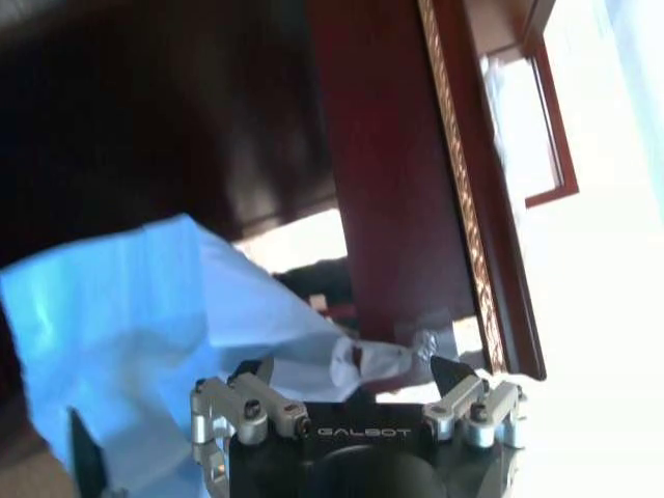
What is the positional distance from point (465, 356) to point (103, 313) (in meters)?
0.42

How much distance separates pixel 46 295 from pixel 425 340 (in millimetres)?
453

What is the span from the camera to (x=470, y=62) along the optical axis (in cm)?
36.2

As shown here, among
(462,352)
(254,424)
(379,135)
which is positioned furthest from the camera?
(379,135)

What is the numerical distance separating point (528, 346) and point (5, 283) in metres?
0.59

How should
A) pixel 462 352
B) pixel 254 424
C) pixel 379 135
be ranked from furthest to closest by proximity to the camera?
pixel 379 135, pixel 462 352, pixel 254 424

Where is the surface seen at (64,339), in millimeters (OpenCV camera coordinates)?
(-336, 82, 411)

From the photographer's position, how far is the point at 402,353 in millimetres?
342

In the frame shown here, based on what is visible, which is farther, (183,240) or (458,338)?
(183,240)

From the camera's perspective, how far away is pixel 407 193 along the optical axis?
1.215ft

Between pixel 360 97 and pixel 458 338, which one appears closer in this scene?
pixel 458 338

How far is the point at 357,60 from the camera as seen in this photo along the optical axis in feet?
1.29

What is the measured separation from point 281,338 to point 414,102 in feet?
0.80

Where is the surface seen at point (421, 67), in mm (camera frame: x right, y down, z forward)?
(95, -156, 381)

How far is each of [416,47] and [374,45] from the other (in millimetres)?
49

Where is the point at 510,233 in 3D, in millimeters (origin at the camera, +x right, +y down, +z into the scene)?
(174, -13, 338)

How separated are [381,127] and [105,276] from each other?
35.9 cm

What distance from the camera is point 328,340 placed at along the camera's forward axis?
0.34 metres

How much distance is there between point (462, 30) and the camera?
1.211ft

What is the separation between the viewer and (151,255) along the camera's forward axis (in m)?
0.41

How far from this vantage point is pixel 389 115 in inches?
15.06

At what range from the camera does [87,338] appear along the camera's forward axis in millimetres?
408
